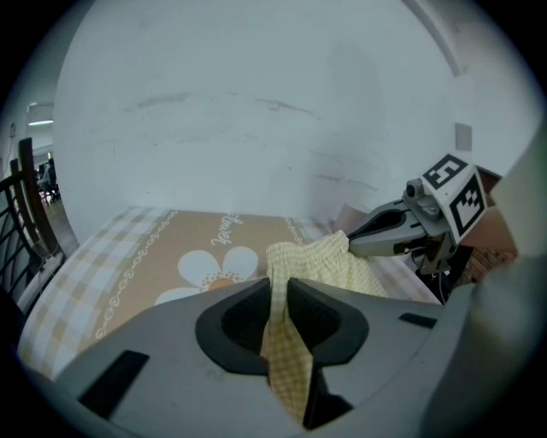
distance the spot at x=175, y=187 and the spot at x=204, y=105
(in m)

Straight-line distance, the spot at x=175, y=187 to the spot at x=204, y=105: 0.213 metres.

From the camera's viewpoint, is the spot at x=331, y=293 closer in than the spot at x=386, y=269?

yes

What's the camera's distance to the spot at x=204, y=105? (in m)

The depth of the spot at x=204, y=105 is 0.212 metres.

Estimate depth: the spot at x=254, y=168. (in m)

The spot at x=254, y=168 appears at a camera distance of 0.304 metres.

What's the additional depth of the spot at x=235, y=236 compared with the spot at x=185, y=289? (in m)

From the camera, the spot at x=235, y=236 is more distant than the spot at x=185, y=289 by 0.122 metres.

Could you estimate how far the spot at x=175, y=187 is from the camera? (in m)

The distance from the camera to the spot at x=175, y=187 comes out to 0.283 metres.

